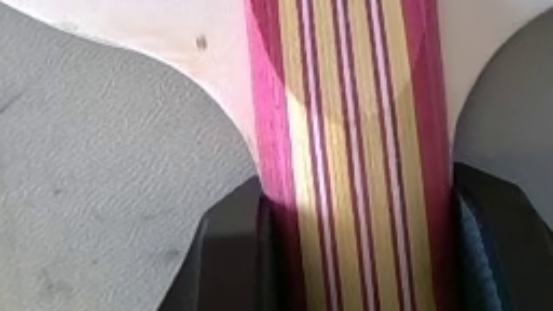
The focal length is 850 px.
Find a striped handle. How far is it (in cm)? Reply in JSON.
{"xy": [344, 33], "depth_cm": 11.6}
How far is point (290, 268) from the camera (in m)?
0.117
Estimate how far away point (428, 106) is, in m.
0.117
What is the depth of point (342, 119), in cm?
11.5
